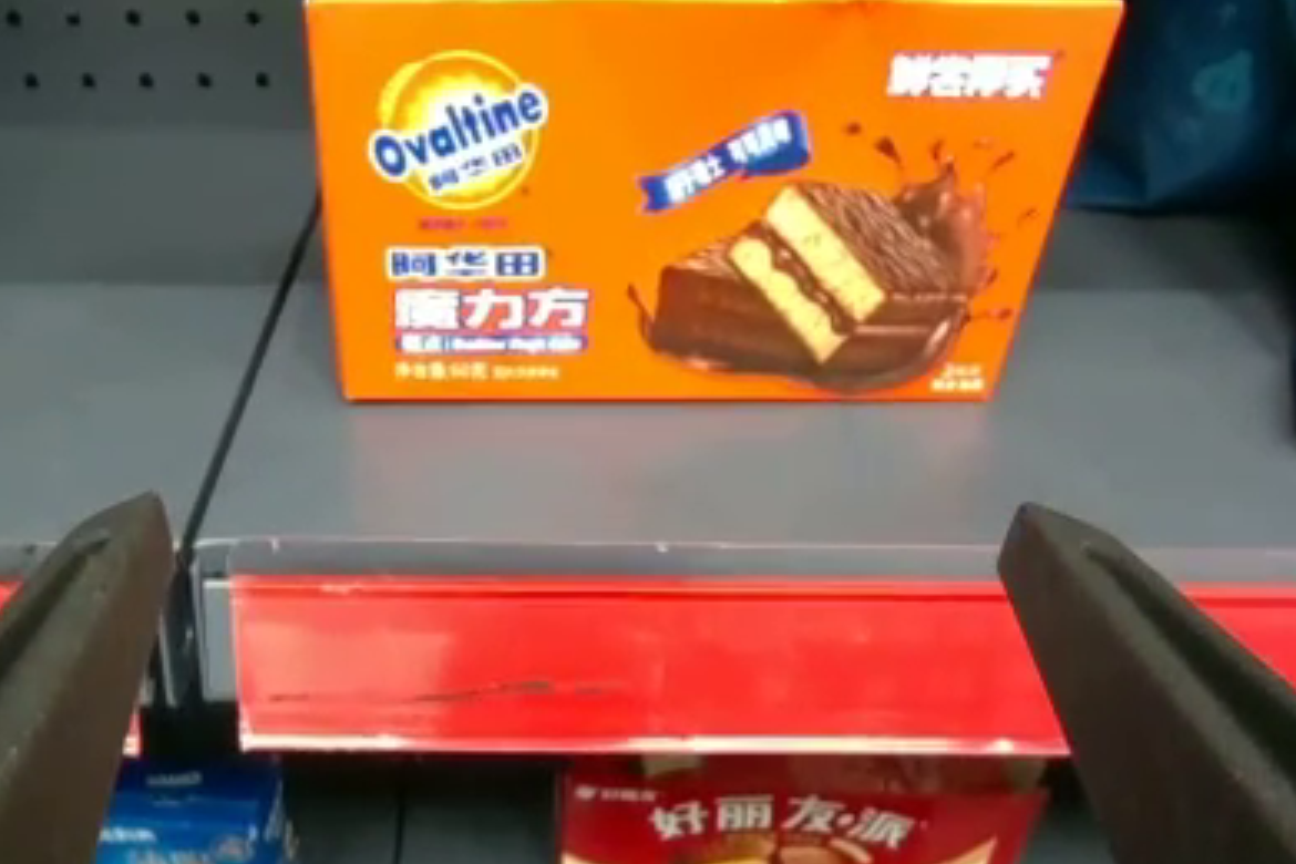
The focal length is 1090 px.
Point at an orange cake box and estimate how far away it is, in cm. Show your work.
Pixel: (696, 181)
Edge pixels: (324, 184), (1061, 184)
Apparent size = 1061 - 324 = 737 px
Actual size ~ 17.1 cm
Distance = focal length * actual size / apparent size = 1090 * 17.1 / 737 = 25.3 cm
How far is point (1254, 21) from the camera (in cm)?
31.8
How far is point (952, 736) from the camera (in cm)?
24.7
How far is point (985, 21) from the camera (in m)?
0.228
